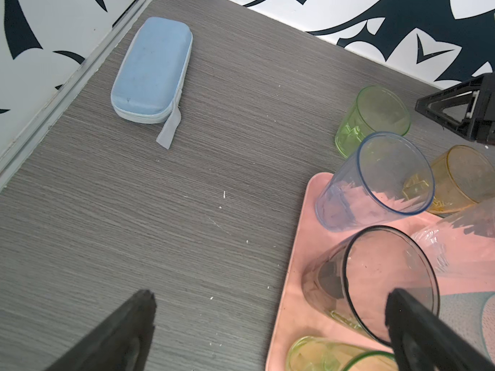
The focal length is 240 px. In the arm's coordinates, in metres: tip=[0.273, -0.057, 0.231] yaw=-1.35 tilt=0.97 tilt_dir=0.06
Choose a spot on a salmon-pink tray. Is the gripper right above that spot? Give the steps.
Salmon-pink tray: at (299, 322)
Where the gripper would land: (225, 303)
Offset right in the image ≈ 0.090 m
Offset up in the image ≈ -0.019 m
Image right, in the arm's axes = (cos(yaw), sin(yaw)) = (cos(-1.35), sin(-1.35)) = (0.219, -0.976)
Image up, in the arm's axes = (-sin(yaw), cos(yaw)) = (0.976, 0.219)
Move = offset right × image right + offset up × image up = 0.090 × (0.219, -0.976) + (-0.019) × (0.976, 0.219) = (0.001, -0.092) m
Goal = tip + move = (0.273, -0.057) + (0.001, -0.092) = (0.274, -0.149) m
Length of the move = √(0.001² + (-0.092)²) = 0.092 m
Lined up (within 0.02 m)? 0.092 ≥ 0.02, so no
